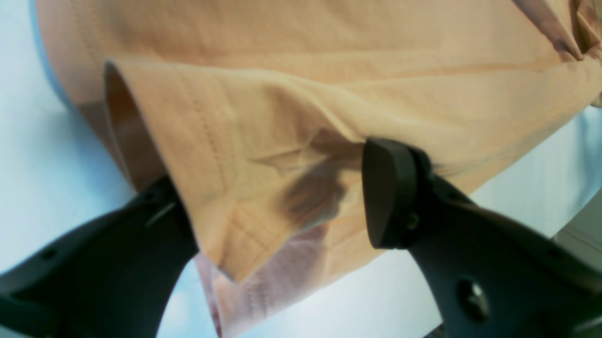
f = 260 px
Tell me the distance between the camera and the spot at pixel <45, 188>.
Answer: approx. 89 millimetres
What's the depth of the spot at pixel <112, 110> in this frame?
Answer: approx. 85 millimetres
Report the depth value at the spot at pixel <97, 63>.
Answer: approx. 88 millimetres
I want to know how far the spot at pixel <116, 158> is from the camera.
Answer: approx. 88 millimetres
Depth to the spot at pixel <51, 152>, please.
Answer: approx. 90 millimetres
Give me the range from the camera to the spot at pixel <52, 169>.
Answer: approx. 90 millimetres
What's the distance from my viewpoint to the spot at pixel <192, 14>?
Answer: approx. 110 millimetres
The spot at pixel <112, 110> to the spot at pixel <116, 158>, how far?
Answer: approx. 16 millimetres
